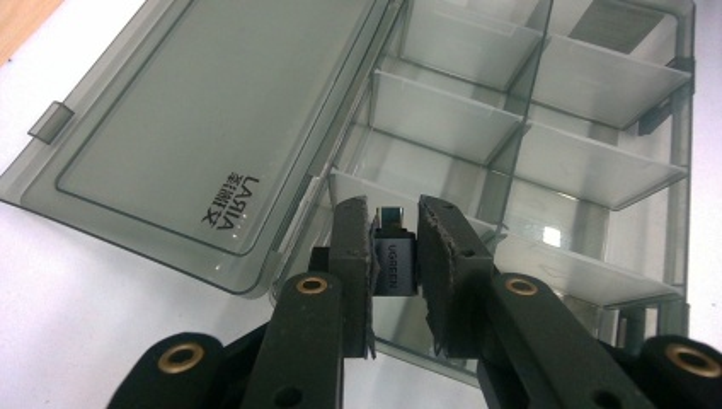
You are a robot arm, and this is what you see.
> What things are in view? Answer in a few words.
Gripper, small UGREEN adapter, open divided plastic case
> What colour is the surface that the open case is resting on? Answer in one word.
White
> Next, the distance between the spot at pixel (125,239) and the spot at pixel (263,264). (Unit: m) A rough figure will do.
0.07 m
> Work out how far the spot at pixel (263,264) is from the camera's viewpoint. (Unit: m) A rough figure will do.
0.13 m
> Who is nearer to the camera, the small dark adapter near (392,258) or the spot at pixel (125,239)?
The small dark adapter near (392,258)
> Tell me the distance between the small dark adapter near (392,258) and the spot at pixel (348,28). (Unit: m) A rough figure will do.
0.17 m
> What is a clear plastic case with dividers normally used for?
It is used for storing and sorting small items in separate compartments.
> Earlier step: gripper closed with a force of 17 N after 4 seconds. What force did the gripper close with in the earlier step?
The gripper closed with a force of 17 N.
